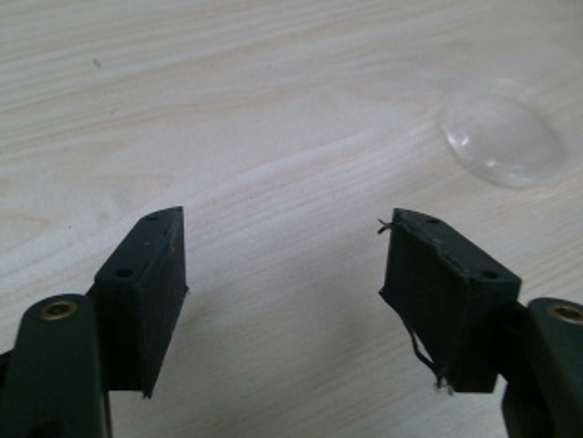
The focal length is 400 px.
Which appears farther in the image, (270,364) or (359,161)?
(359,161)

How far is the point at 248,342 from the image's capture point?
11.2cm

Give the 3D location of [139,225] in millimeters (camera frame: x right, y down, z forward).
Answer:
(-34, 1, 86)

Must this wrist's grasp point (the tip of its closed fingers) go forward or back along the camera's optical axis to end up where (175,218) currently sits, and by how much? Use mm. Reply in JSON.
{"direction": "back", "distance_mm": 23}

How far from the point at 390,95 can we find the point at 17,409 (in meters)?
0.159

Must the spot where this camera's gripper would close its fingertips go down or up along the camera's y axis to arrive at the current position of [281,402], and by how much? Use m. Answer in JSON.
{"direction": "down", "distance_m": 0.041}

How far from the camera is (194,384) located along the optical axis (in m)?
0.104

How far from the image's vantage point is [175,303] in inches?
3.47

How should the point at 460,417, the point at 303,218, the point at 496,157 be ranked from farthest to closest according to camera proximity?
the point at 496,157 > the point at 303,218 > the point at 460,417

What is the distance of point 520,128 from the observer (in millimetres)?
164

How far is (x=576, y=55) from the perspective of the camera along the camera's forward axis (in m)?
0.190

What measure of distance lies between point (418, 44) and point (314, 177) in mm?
90

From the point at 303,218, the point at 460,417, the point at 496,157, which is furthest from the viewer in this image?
the point at 496,157

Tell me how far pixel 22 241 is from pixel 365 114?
130 millimetres

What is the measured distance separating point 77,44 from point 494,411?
199mm

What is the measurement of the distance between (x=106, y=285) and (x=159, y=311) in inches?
0.53

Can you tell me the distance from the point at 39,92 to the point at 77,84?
1.5cm

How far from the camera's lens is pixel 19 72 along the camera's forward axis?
5.88 inches

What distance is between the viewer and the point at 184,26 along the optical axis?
0.172 meters

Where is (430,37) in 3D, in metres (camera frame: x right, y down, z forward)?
(0.063, -0.083, 0.186)

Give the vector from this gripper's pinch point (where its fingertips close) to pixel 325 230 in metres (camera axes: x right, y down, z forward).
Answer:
(0.012, -0.004, 0.018)

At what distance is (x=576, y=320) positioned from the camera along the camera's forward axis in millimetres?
68

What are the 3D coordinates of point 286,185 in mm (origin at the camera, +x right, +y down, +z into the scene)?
(-2, -12, 139)

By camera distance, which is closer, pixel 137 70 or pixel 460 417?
pixel 460 417

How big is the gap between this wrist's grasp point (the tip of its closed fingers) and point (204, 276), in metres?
0.028

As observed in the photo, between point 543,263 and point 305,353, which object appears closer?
point 305,353

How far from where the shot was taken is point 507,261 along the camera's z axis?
0.441 feet
